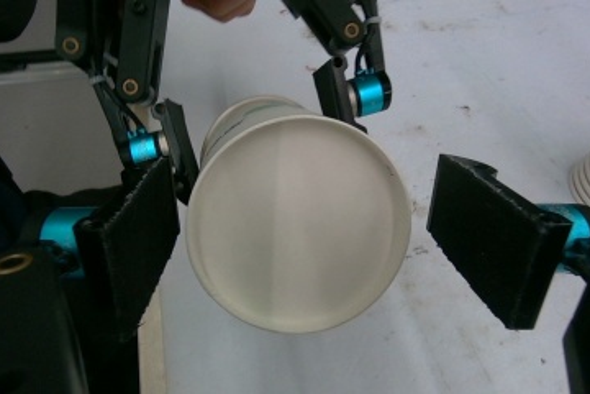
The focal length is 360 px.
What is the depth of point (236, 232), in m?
0.094
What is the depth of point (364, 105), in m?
0.133
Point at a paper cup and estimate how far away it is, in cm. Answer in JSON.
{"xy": [297, 217], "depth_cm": 9.3}
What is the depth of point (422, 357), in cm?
19.1
